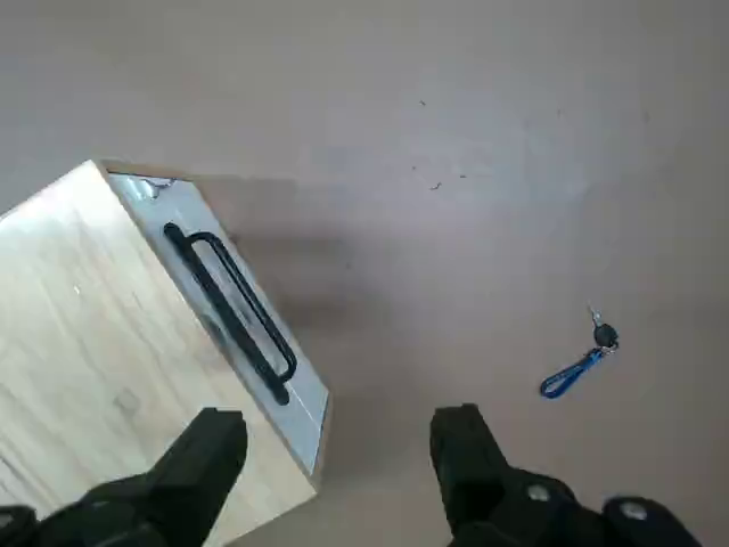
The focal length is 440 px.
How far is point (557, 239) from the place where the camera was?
567 millimetres

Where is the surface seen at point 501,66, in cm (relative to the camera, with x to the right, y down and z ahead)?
(16.2, -25.7, 53.2)

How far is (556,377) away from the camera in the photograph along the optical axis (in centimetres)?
59.9

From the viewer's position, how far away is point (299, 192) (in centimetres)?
55.8

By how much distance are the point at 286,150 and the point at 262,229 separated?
4.07 inches

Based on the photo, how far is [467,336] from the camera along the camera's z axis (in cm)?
59.0

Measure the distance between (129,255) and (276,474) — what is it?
0.743 feet

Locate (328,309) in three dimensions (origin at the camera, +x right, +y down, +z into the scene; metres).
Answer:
(-0.052, 0.041, 0.584)

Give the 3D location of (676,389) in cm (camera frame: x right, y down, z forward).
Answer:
(42.5, 15.3, 60.2)

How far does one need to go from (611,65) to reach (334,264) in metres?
0.419

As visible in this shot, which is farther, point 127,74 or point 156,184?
point 127,74

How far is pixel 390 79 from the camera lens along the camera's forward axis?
535 millimetres

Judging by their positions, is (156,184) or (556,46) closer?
(156,184)

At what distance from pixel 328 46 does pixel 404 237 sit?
0.250 meters

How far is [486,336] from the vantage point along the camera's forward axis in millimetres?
590

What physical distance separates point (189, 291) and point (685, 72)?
0.620 meters

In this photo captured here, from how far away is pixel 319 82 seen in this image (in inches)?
21.10

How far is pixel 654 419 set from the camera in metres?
0.610

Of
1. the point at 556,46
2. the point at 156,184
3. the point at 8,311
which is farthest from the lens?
the point at 556,46

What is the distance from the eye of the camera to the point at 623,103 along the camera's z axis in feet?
1.765

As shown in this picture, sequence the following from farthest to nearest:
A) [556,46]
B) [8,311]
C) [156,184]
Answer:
[556,46] → [156,184] → [8,311]

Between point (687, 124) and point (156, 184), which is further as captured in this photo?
point (687, 124)

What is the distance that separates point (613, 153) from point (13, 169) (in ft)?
2.486
